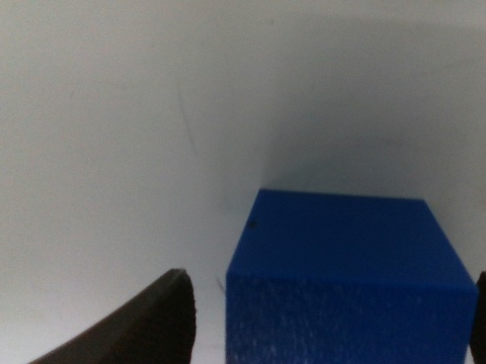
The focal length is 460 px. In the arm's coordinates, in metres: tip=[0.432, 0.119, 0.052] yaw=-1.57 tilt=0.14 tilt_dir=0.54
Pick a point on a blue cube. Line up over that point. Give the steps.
Blue cube: pixel (349, 267)
Where the gripper would land: (335, 302)
Error right in the image: about 0.003 m
Error up in the image: about 0.016 m
Image right, in the arm's axes = (cos(yaw), sin(yaw)) = (cos(-1.57), sin(-1.57)) = (0.001, -1.000)
Image up, in the arm's axes = (-sin(yaw), cos(yaw)) = (1.000, 0.001)
Move = error right * image right + error up * image up = 0.003 * (0.001, -1.000) + 0.016 * (1.000, 0.001) = (0.016, -0.003) m
New position = tip + move = (0.432, 0.119) + (0.016, -0.003) = (0.448, 0.116) m
Distance to move = sqrt(0.016^2 + (-0.003)^2) = 0.016 m
Lined up already (within 0.02 m)? 0.016 < 0.02, so yes
